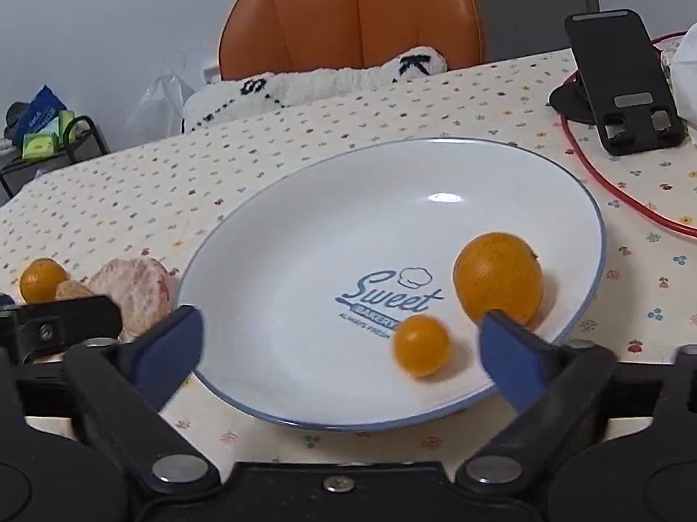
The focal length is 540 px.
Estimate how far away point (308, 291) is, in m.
0.29
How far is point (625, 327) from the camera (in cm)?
20.7
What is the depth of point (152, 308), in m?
0.29
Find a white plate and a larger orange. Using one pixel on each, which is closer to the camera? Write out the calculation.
White plate: pixel (289, 275), depth: about 30.0 cm
Larger orange: pixel (496, 268), depth: about 21.0 cm
Depths: 21.0 < 30.0
Closer: larger orange
